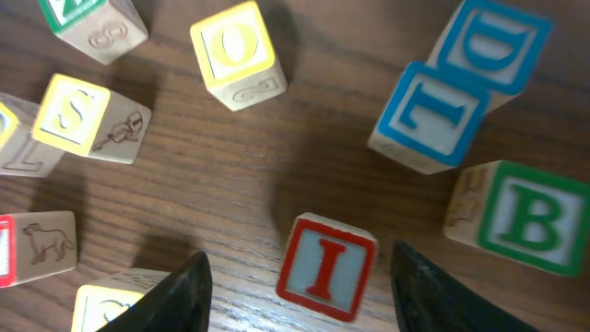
Which half of the picture would contain the yellow block near 75,102, right or left, after a flip that keeps the left and right edges where they are?
=> left
In a list sorted by increasing x-coordinate, would an object exactly at the image centre come before or after the yellow cube near 90,123?
=> after
To look directly at the yellow cube near 90,123, should a person facing the camera head-on turn left or right?
=> right
